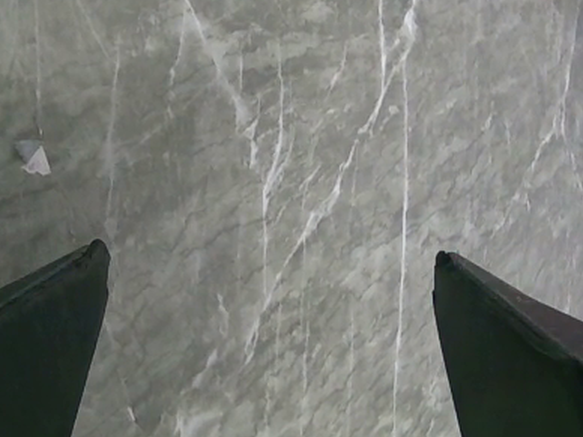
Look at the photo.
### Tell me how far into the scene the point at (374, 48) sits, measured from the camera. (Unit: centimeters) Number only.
32.6

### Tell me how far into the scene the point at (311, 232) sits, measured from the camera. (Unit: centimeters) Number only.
29.8

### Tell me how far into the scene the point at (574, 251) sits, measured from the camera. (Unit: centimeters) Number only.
50.9

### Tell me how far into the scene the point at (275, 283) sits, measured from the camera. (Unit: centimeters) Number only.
28.3

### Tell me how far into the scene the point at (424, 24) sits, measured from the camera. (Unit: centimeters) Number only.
35.6

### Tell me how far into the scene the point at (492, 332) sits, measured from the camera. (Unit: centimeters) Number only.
10.7

